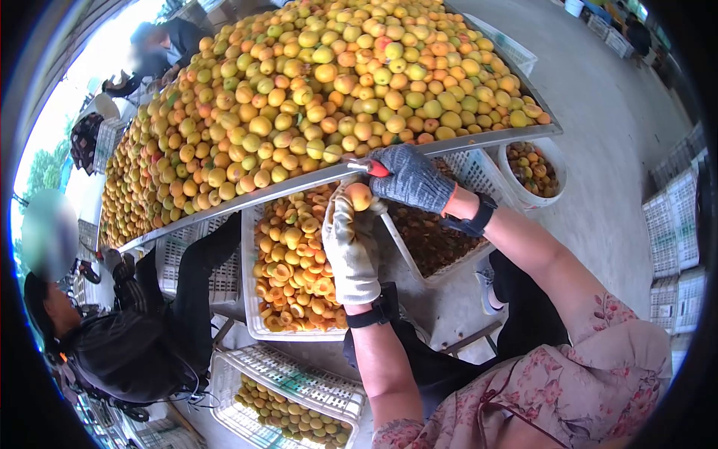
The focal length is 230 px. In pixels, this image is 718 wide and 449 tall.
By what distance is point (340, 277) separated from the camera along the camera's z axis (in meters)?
0.285

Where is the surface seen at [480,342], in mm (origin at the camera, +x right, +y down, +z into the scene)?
(407, 449, 635)

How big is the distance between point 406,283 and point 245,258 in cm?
54.3

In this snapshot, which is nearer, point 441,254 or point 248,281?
point 248,281

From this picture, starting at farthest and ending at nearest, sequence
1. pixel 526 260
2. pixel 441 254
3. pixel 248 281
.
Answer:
1. pixel 441 254
2. pixel 248 281
3. pixel 526 260

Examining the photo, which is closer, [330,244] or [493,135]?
[330,244]

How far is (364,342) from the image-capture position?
0.943 feet

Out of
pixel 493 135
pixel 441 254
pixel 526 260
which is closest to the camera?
pixel 526 260

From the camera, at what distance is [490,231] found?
0.265 metres

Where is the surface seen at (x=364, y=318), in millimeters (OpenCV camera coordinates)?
(1, 143, 289)

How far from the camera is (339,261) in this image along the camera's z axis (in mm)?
281

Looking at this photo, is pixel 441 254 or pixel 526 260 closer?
pixel 526 260

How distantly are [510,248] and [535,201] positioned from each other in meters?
0.413

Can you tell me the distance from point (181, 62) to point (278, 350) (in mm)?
1631

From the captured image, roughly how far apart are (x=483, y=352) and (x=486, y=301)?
20.9cm

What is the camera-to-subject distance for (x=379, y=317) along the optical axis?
295mm

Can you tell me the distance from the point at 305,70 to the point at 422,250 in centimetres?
63.5

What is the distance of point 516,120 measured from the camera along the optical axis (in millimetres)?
393

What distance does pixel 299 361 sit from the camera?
0.716m

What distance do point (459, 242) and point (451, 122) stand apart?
1.330ft

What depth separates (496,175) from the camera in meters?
0.563

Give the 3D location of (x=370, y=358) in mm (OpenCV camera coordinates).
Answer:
(9, 205, 279)

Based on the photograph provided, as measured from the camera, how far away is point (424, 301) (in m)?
0.747
